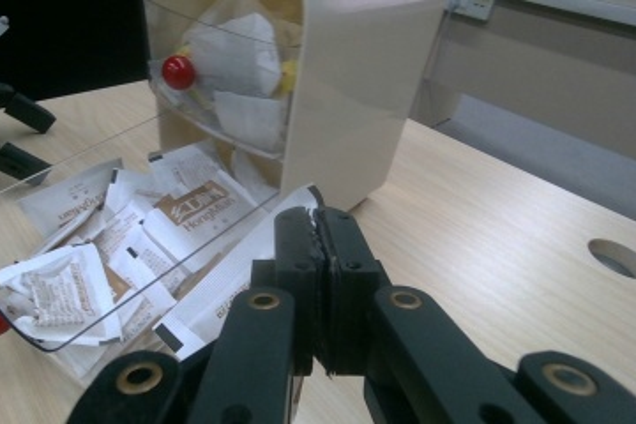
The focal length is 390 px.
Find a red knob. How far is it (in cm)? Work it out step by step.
Pixel: (177, 69)
Endpoints: (179, 55), (179, 89)
Span in pixels = 89 − 55 = 34 px
Physical span ≈ 1.7 cm
Distance from the camera = focal length × physical span / span in pixels = 390 × 1.7 / 34 = 19.5 cm
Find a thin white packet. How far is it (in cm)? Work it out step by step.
Pixel: (50, 207)
Endpoints: (68, 179), (84, 210)
Span in pixels = √((84 − 68)² + (210 − 179)²) = 35 px
Physical span ≈ 2.4 cm
Distance from the camera = focal length × physical span / span in pixels = 390 × 2.4 / 35 = 26.7 cm
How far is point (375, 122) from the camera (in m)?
0.27
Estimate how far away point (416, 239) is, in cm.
32.7
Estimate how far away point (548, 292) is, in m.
0.30
